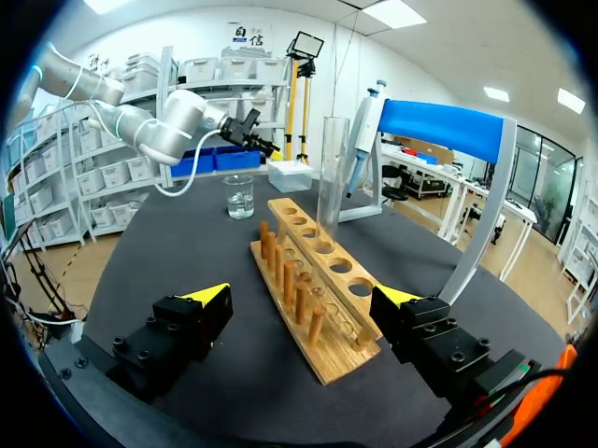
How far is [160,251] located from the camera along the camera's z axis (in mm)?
290

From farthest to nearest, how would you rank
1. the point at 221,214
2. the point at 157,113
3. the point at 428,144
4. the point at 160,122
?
the point at 428,144, the point at 157,113, the point at 221,214, the point at 160,122

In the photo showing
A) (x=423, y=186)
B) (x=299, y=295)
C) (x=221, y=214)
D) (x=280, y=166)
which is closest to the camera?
(x=299, y=295)

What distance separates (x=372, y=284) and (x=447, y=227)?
1973 millimetres

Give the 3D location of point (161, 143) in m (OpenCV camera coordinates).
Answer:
(-0.296, -0.156, 0.312)

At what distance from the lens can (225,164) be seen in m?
1.612

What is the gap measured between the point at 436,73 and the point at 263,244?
4828 mm

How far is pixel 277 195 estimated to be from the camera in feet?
1.797

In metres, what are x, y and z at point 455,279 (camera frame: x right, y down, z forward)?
(0.192, 0.078, 0.185)

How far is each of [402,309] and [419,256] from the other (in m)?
0.310

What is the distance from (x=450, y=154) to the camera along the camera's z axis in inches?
104.88

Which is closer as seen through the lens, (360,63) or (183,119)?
(183,119)

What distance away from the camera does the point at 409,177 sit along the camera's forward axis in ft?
9.318

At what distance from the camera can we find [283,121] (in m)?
2.071

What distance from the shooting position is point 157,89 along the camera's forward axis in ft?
3.468

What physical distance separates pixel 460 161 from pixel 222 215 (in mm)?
5991

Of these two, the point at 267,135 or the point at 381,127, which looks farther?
the point at 267,135

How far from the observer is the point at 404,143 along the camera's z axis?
287.1cm

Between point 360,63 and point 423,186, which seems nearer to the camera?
point 360,63

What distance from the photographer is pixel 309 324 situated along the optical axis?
0.188 meters

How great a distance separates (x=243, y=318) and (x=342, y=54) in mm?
3113

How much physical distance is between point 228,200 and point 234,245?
119 mm

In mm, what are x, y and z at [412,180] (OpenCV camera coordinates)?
(1848, -631, 2932)
